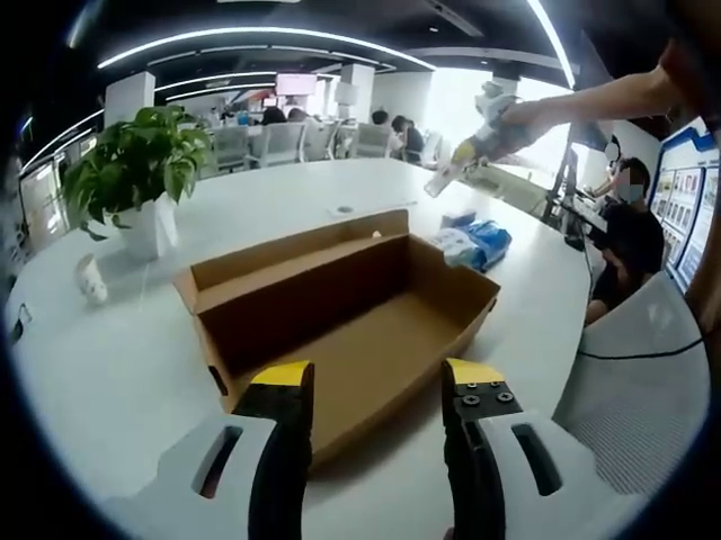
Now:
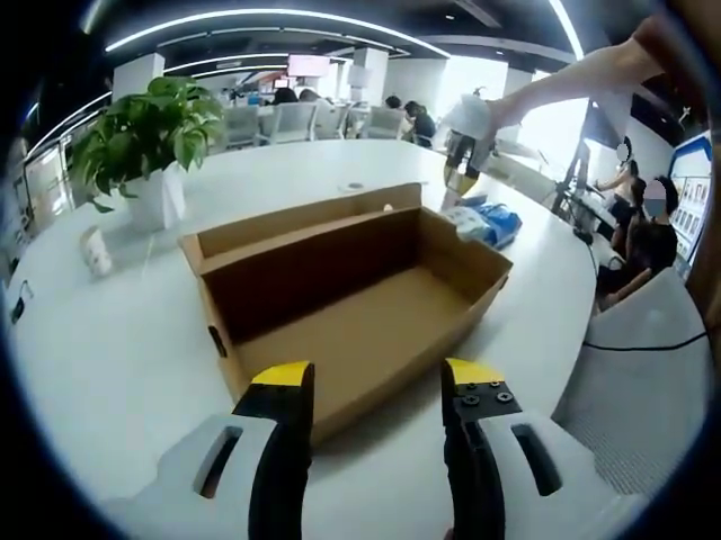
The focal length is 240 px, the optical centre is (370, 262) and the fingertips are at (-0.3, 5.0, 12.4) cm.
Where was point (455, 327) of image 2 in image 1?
[447, 351]
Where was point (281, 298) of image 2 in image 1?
[276, 331]
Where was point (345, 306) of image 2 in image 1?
[339, 335]
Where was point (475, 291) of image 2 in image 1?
[465, 316]
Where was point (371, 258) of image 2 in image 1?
[362, 287]
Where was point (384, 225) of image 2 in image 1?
[374, 254]
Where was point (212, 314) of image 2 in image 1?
[210, 352]
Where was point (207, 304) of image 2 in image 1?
[205, 342]
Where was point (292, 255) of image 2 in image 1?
[286, 289]
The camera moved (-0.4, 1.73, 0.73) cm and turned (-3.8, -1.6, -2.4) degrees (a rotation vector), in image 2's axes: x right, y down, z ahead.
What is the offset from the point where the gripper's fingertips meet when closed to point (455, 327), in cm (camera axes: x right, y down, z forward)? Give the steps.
In image 1: (447, 351)
Lens distortion: too large to triangulate
Depth ~ 18.9 cm
Right of the camera ~ 7.2 cm
Down from the camera ~ 5.6 cm
Offset = (right, down, depth) - fingertips = (7.2, 5.6, 18.9) - (-0.3, 5.0, 12.4) = (7.5, 0.6, 6.5) cm
Would closing now pinch that exact spot? no
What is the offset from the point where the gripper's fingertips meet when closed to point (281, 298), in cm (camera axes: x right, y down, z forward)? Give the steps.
In image 1: (276, 331)
Lens distortion: too large to triangulate
Depth ~ 24.7 cm
Right of the camera ~ -9.8 cm
Down from the camera ~ 4.0 cm
Offset = (right, down, depth) - fingertips = (-9.8, 4.0, 24.7) - (-0.3, 5.0, 12.4) = (-9.5, -1.0, 12.3) cm
Would closing now pinch that exact spot? no
